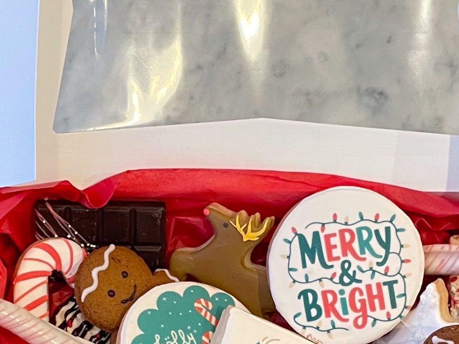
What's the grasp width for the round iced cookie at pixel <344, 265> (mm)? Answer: 79 mm
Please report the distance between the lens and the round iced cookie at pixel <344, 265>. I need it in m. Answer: 0.678 m
